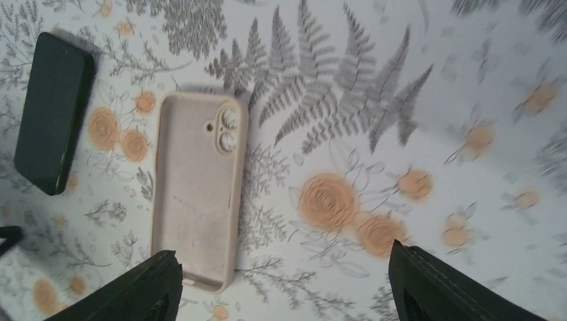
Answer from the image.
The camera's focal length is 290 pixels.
The case located at (199, 167), compared to the black phone, appears on the right side in the image.
The vertical direction in the picture that takes the black phone to the case located at (199, 167) is down.
